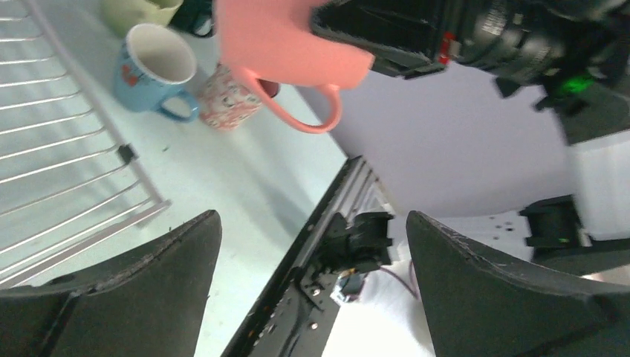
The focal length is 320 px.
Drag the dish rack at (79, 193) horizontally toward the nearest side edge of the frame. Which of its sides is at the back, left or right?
Right

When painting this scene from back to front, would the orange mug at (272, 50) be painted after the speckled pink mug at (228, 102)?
Yes

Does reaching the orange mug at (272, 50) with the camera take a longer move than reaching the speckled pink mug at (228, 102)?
No

